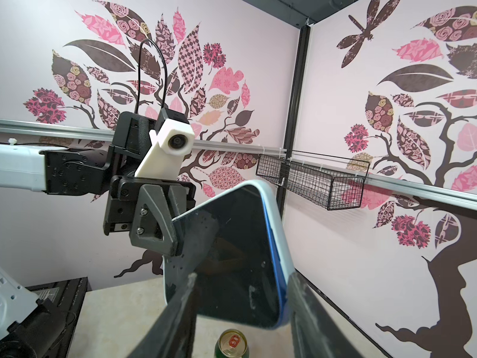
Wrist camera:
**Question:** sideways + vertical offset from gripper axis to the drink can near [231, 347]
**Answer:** Move the gripper 1.7 centimeters to the left and 34.9 centimeters down.

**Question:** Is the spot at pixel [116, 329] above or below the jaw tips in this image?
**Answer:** In the image, the spot at pixel [116, 329] is below the jaw tips.

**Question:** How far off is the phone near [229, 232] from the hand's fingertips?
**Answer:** approx 3.8 centimeters

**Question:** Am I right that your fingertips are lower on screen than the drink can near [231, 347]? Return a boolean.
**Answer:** False.

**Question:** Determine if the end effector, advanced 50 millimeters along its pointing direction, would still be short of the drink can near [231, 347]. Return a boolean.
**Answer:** true

